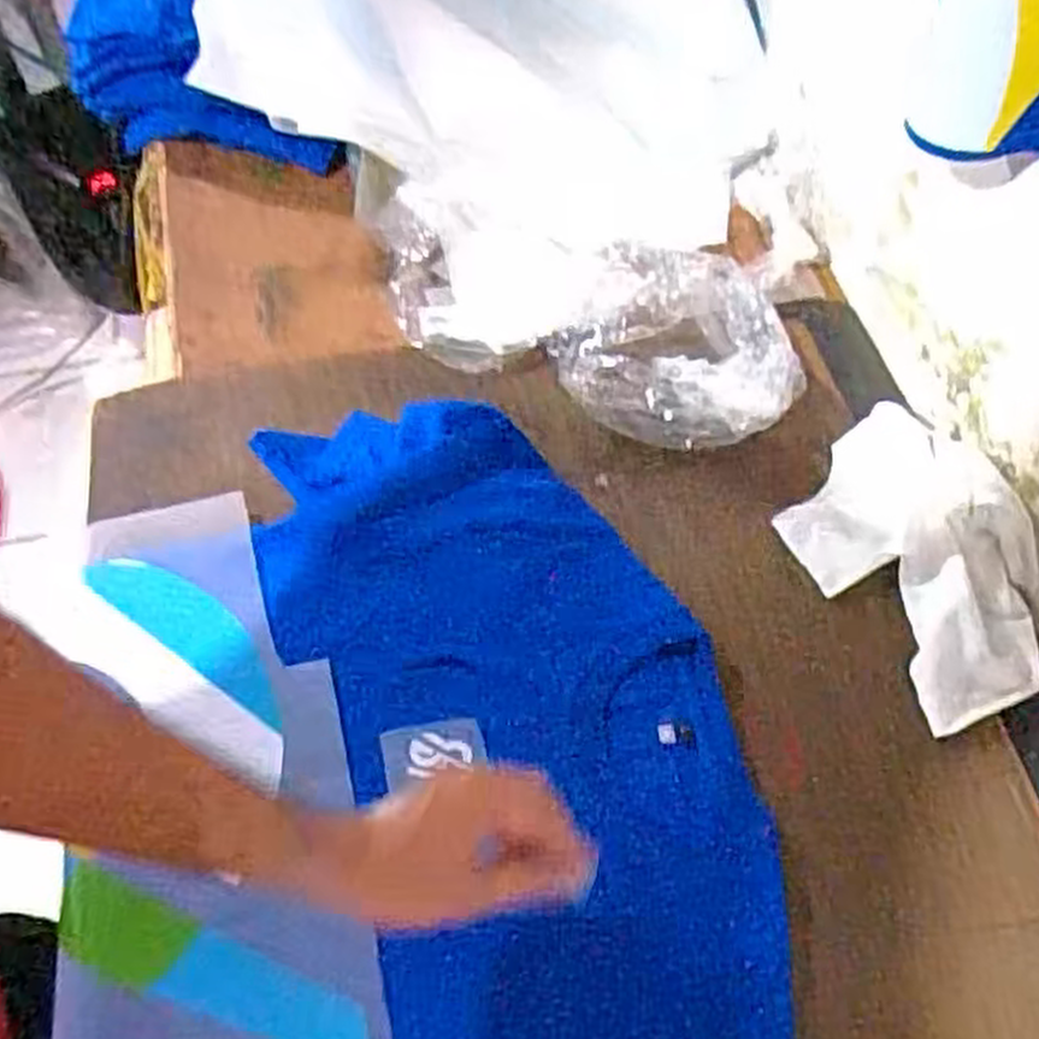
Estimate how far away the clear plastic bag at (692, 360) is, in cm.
75.5
